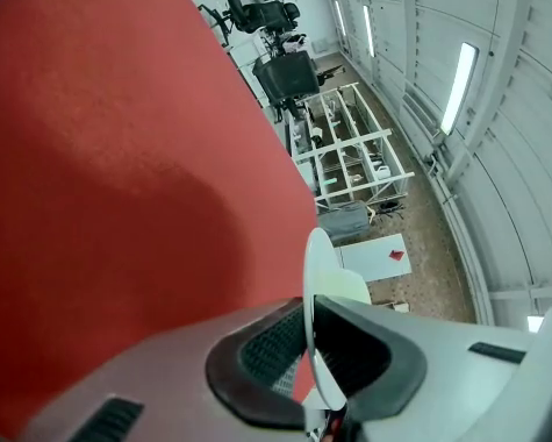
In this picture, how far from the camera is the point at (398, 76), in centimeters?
Roughly 227.5 cm

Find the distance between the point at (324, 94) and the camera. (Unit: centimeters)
Roughly 322.7 cm

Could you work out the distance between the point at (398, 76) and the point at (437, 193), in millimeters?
Roughly 2484 mm

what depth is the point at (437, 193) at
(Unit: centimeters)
Roughly 200.5 cm

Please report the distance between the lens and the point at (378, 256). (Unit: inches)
Roughly 74.0 in

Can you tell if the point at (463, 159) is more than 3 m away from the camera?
No

